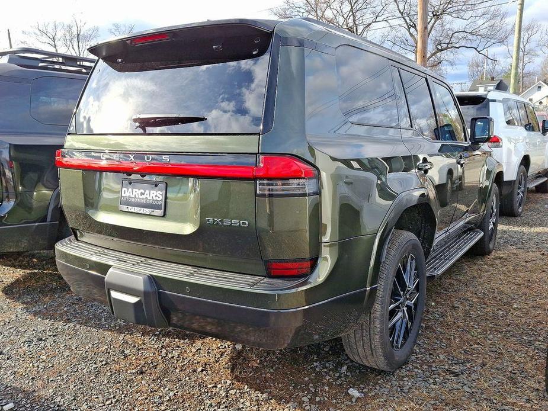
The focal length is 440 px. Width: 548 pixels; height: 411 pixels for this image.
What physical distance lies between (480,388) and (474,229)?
8.12 ft

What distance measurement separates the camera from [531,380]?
2.60m

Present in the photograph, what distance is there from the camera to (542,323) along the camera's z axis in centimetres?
332

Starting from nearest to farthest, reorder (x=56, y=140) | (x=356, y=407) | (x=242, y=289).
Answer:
(x=242, y=289)
(x=356, y=407)
(x=56, y=140)

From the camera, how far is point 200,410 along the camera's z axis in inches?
93.7

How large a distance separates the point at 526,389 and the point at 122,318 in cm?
228

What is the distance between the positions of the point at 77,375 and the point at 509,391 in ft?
8.35

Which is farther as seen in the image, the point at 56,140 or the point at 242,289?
the point at 56,140

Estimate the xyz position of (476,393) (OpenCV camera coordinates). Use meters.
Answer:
(1.14, 1.06, 2.49)

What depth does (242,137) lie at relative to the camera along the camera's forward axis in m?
1.97

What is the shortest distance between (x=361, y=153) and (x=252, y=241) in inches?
29.3

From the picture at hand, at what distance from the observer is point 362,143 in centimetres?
231

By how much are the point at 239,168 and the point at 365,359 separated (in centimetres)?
138

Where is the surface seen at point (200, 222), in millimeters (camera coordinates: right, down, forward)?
(-344, 82, 2066)

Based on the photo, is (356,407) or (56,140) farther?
(56,140)

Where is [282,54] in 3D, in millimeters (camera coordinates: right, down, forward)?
(38, -696, 2031)

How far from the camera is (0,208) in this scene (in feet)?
11.8

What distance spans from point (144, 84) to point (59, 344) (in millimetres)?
1951

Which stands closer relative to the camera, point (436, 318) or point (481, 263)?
point (436, 318)

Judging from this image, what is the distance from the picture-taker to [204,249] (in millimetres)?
2109

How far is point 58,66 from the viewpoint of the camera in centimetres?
461

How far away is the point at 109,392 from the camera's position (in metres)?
2.55

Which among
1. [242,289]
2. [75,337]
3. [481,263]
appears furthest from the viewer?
[481,263]
